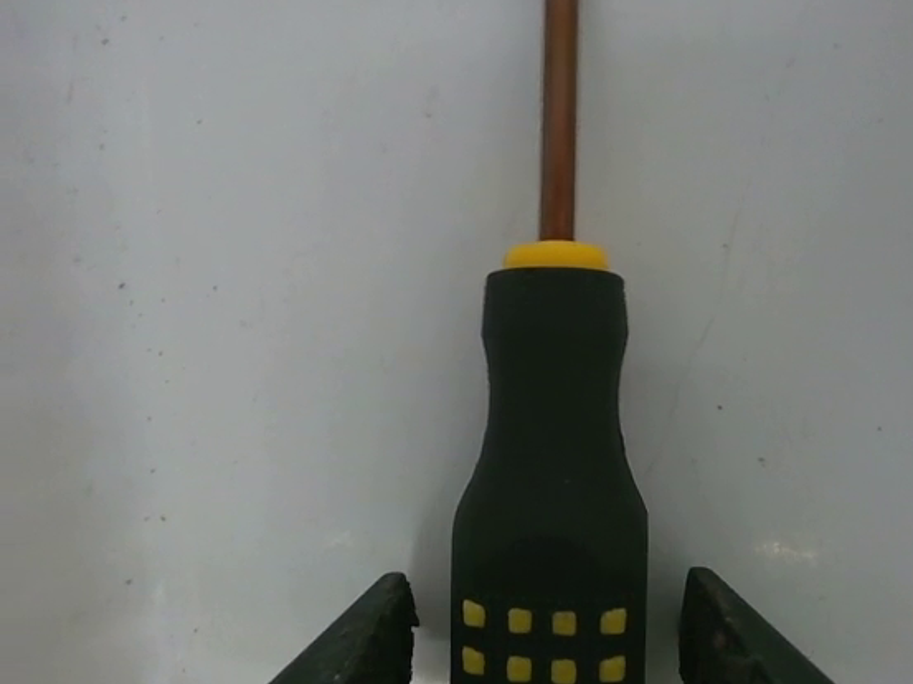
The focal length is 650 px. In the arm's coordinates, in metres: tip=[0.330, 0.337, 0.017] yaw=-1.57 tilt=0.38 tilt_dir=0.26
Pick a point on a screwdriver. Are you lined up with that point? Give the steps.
Screwdriver: at (548, 534)
Going straight down, the gripper lands at: (548, 607)
Offset right in the picture ~ 0.002 m
Offset up in the picture ~ 0.017 m
Picture right, in the arm's axes = (cos(yaw), sin(yaw)) = (cos(-1.57), sin(-1.57)) = (0.001, -1.000)
Picture up, in the arm's axes = (-sin(yaw), cos(yaw)) = (1.000, 0.001)
Move = offset right * picture right + offset up * picture up = 0.002 * (0.001, -1.000) + 0.017 * (1.000, 0.001) = (0.017, -0.002) m
Target = tip + move = (0.330, 0.337) + (0.017, -0.002) = (0.347, 0.335) m
Distance to move = sqrt(0.017**2 + (-0.002)**2) = 0.017 m
Lined up (within 0.02 m)? 0.017 < 0.02, so yes
